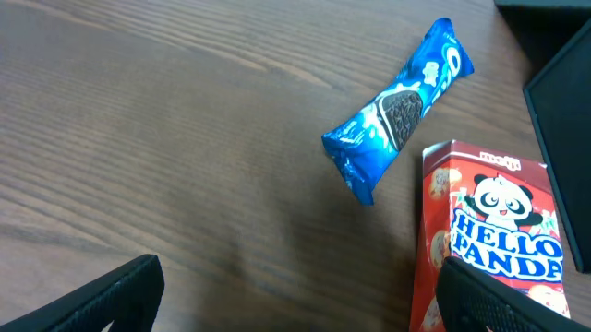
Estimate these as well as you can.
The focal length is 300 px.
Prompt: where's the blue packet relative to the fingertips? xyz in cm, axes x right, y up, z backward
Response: (4.2, 4.7, -8.9)

